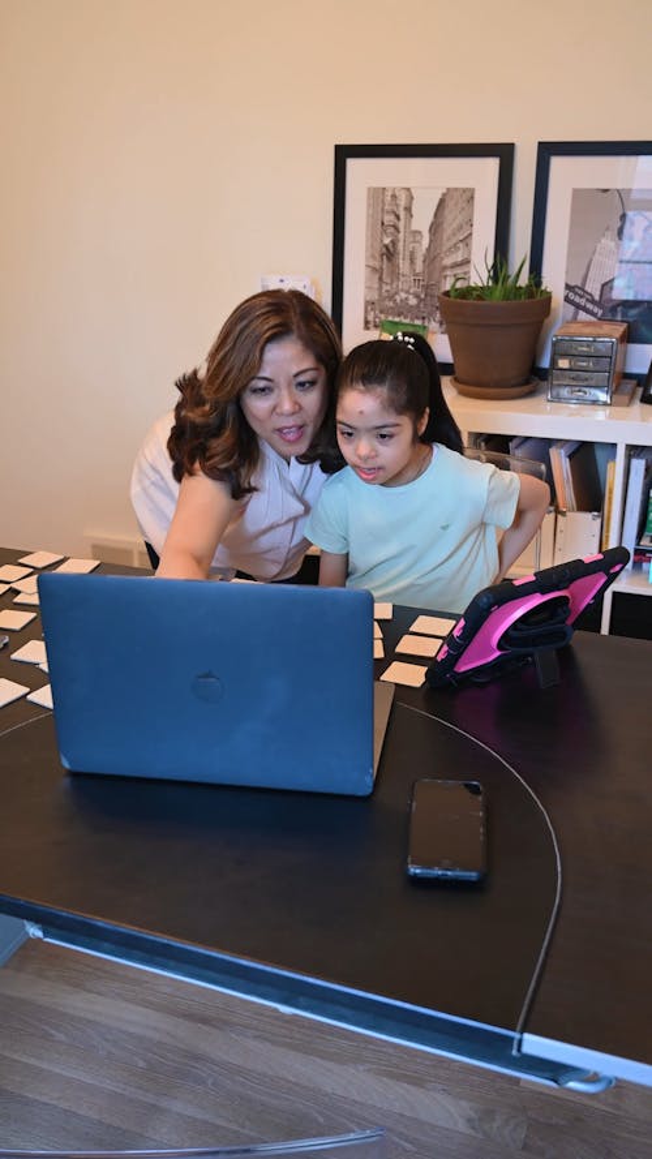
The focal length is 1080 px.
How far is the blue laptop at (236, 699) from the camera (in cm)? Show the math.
Edges: (48, 668), (392, 697)
Actual size ≈ 36.7 cm
Size in the image = √((392 − 48)² + (697 − 668)²) = 345 px
Depth = focal length × actual size / size in the image = 1080 × 36.7 / 345 = 114.9 cm
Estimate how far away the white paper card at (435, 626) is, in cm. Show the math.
Edges: (412, 623), (452, 629)
Actual size ≈ 6.0 cm
Size in the image = √((452 − 412)² + (629 − 623)²) = 40 px
Depth = focal length × actual size / size in the image = 1080 × 6.0 / 40 = 162.0 cm
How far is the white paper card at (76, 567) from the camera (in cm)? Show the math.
Edges: (52, 572), (100, 563)
Actual size ≈ 8.3 cm
Size in the image = √((100 − 52)² + (572 − 563)²) = 49 px
Depth = focal length × actual size / size in the image = 1080 × 8.3 / 49 = 182.9 cm
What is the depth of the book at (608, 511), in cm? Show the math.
Edges: (611, 460), (604, 550)
Actual size ≈ 22.0 cm
Size in the image = √((611 − 604)² + (550 − 460)²) = 90 px
Depth = focal length × actual size / size in the image = 1080 × 22.0 / 90 = 264.0 cm
